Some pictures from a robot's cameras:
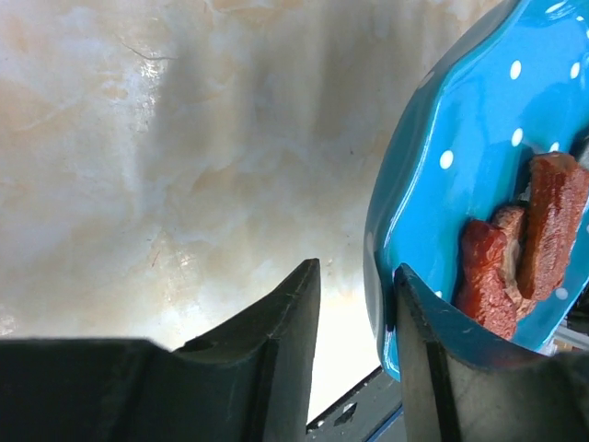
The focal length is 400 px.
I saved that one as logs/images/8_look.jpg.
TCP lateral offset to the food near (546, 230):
3.4 in to the right
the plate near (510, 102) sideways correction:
2.5 in to the right
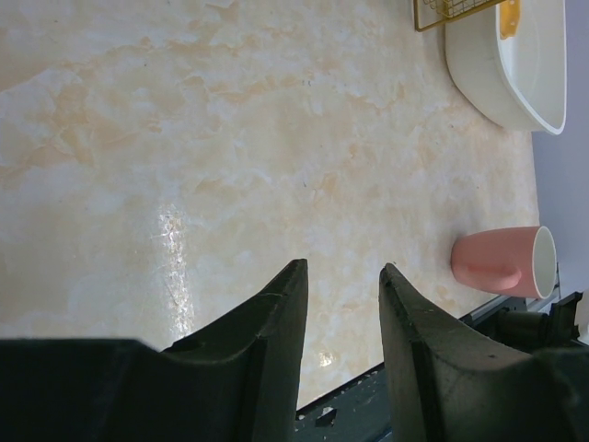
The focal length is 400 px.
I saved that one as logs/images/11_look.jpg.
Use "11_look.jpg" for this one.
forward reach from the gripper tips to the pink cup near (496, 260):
6.7 in
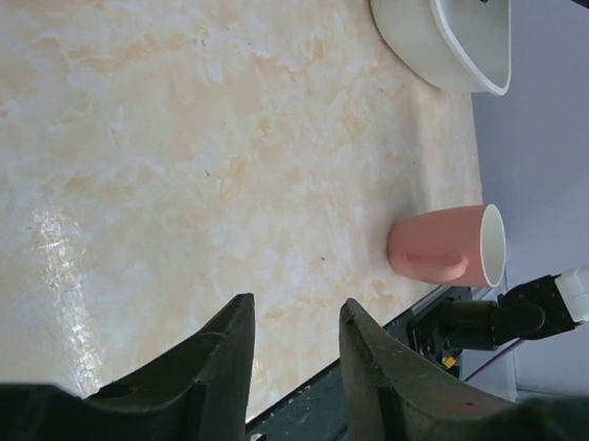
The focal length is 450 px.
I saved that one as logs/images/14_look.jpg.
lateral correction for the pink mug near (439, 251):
right
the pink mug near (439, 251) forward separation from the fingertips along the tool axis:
7.8 in
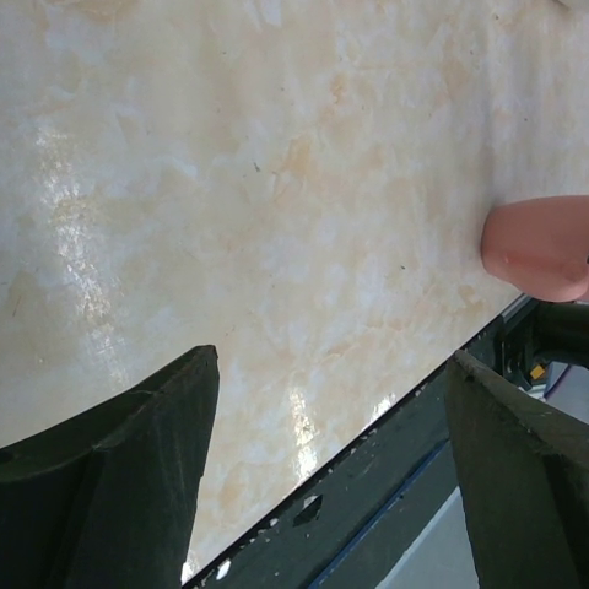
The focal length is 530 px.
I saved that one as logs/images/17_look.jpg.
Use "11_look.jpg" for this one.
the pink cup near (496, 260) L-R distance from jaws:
6.8 in to the right
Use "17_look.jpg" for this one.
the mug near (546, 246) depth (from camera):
15.3 in
